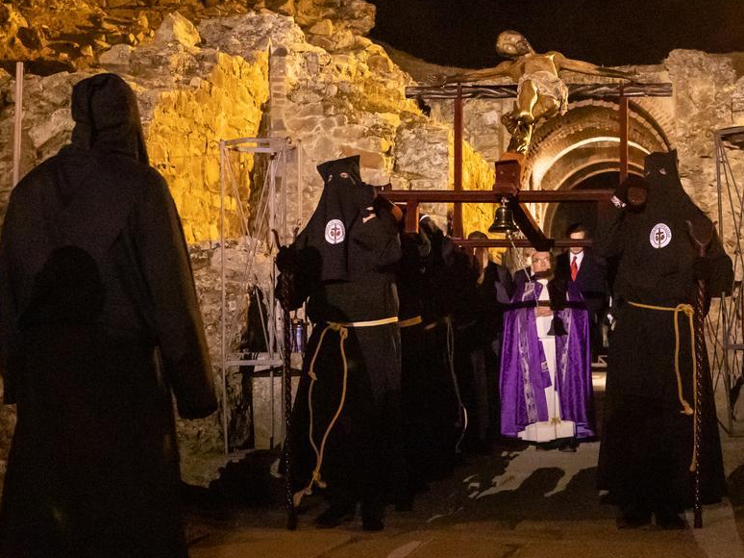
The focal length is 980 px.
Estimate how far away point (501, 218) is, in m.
7.531
